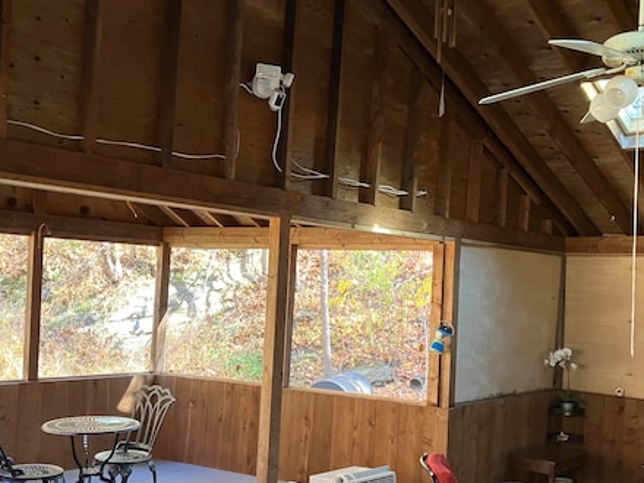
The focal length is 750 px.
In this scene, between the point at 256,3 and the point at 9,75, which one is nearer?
the point at 9,75

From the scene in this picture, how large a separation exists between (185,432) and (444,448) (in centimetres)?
302

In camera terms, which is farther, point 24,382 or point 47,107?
point 24,382

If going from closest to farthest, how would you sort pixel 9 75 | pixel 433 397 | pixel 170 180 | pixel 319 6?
1. pixel 9 75
2. pixel 170 180
3. pixel 319 6
4. pixel 433 397

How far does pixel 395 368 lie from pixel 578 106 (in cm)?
285

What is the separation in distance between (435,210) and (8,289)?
12.9 ft

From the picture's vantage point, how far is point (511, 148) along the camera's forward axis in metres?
6.45

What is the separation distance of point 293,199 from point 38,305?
11.1 ft

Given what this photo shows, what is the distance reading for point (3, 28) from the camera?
136 inches

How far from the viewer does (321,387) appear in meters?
7.01

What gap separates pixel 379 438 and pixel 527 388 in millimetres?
1704

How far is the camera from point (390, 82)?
18.5 feet

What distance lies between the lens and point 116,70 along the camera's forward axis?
3937 millimetres

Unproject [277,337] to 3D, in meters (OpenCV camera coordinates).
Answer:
(-0.28, 0.60, 4.69)

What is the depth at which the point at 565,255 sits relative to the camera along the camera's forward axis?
305 inches

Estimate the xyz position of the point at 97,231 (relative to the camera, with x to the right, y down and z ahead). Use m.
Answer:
(-2.22, -0.09, 7.58)

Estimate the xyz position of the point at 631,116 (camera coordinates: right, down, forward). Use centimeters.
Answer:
(249, -100, 602)

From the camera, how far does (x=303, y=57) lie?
4.94 m

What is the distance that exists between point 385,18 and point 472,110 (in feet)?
4.04

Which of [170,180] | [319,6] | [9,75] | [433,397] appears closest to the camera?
[9,75]

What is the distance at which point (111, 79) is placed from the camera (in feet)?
12.9

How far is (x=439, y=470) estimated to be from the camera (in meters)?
4.82
